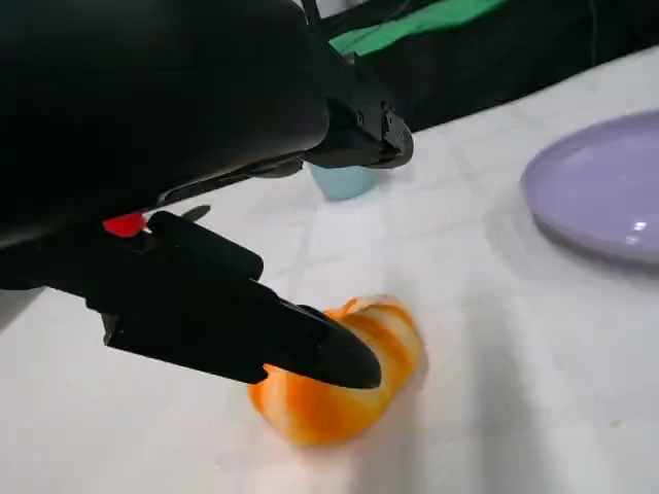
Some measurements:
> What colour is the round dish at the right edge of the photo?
The dish is light purple.
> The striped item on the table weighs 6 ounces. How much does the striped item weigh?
6 ounces
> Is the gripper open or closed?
The gripper is open.
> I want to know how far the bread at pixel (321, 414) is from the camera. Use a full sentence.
Along the camera's viewing axis, the bread at pixel (321, 414) is 20.7 centimetres out.
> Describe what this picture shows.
A black gripper reaches over a white surface towards an orange and cream striped item that looks like a bread roll, with part of a round dish on the right and a light blue object behind.
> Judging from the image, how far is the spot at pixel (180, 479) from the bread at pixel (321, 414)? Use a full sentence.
A straight line from the spot at pixel (180, 479) to the bread at pixel (321, 414) would be 10.1 centimetres long.
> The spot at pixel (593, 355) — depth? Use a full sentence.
From the lens, the spot at pixel (593, 355) is about 21.1 centimetres away.
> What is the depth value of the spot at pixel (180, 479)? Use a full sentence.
The image puts the spot at pixel (180, 479) at a depth of 23.5 centimetres.
